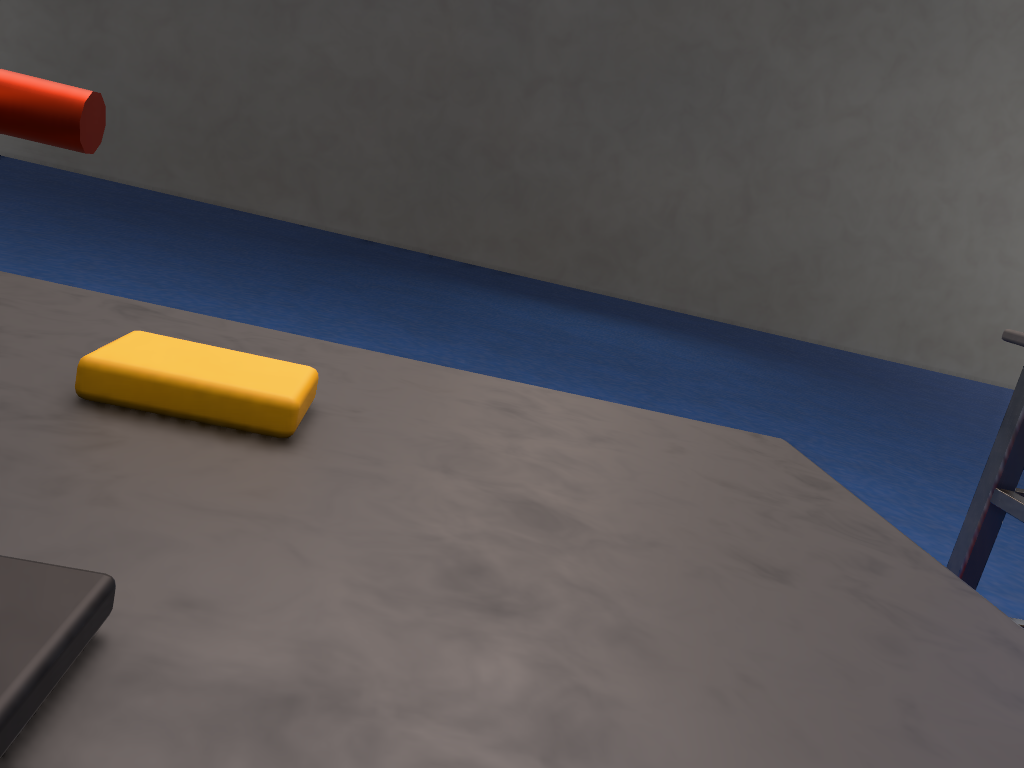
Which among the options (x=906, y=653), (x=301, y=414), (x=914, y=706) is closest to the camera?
(x=914, y=706)

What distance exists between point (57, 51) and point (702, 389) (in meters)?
8.242

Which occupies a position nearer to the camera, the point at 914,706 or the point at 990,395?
the point at 914,706

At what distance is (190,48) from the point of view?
9.460m

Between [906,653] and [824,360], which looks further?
[824,360]

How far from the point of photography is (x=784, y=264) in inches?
416.63

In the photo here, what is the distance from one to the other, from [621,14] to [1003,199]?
5375mm

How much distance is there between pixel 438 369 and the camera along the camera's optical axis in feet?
2.796

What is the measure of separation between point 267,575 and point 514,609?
0.116m

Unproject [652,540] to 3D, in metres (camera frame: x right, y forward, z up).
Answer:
(0.089, 0.534, -0.099)

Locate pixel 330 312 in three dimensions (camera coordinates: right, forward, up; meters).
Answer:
(-1.130, 5.227, 0.445)

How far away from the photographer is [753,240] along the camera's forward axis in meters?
10.478

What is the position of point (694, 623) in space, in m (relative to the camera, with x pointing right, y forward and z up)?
(0.094, 0.434, -0.124)

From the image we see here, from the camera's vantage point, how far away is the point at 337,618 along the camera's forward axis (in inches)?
14.11

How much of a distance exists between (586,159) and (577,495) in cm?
993.5

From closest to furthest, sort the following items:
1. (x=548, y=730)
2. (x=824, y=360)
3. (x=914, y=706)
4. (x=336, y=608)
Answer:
(x=548, y=730), (x=336, y=608), (x=914, y=706), (x=824, y=360)

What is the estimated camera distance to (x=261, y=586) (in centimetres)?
36.9

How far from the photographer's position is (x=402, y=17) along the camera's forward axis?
954.8 centimetres

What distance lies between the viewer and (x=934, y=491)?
4.408m

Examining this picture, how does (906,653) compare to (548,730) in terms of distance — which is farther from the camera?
(906,653)

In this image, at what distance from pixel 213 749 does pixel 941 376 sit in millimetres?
11761

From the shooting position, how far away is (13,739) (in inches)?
9.44

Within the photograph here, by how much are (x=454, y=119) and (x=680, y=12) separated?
2901mm
